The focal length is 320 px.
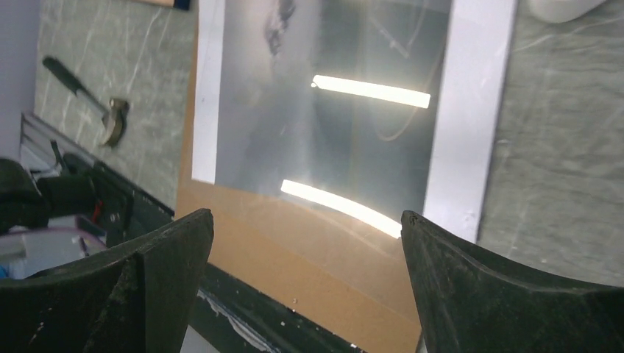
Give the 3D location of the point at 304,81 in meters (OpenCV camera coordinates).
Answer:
(-0.012, -0.083, 0.285)

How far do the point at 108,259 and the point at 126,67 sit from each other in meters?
0.441

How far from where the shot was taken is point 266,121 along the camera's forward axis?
0.311m

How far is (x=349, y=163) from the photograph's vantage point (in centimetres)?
26.8

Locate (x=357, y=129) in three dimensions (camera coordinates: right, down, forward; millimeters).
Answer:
(33, -37, 262)

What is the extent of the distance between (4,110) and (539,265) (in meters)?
0.858

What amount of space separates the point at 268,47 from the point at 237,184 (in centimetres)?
14.1

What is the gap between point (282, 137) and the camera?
30.2 cm

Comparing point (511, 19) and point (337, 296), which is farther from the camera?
point (337, 296)

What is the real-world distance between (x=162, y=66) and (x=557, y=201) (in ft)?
1.391

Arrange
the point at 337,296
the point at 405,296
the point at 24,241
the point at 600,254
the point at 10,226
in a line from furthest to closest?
1. the point at 24,241
2. the point at 10,226
3. the point at 337,296
4. the point at 405,296
5. the point at 600,254

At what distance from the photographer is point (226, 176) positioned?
343 mm

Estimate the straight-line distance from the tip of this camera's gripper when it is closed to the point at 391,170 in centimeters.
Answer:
12.1

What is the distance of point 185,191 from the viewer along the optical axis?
1.247 feet

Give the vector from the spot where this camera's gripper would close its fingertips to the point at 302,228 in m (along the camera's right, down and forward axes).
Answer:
(-0.009, 0.031, 0.149)

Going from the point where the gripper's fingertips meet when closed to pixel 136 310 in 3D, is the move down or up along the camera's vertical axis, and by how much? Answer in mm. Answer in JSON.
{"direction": "down", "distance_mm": 19}

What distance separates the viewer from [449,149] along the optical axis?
0.227 meters

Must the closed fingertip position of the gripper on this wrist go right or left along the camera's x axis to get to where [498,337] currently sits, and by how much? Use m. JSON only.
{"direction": "right", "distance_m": 0.045}

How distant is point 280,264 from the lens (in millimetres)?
314

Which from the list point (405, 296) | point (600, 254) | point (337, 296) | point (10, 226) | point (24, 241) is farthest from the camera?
point (24, 241)

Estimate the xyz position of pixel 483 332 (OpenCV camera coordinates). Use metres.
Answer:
(0.039, 0.037, 0.074)

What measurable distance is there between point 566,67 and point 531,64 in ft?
0.061

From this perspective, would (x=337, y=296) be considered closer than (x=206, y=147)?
Yes

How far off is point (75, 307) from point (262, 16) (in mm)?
297

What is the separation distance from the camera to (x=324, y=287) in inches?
11.39

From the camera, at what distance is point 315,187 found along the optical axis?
0.943 feet

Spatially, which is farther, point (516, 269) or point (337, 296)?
point (337, 296)
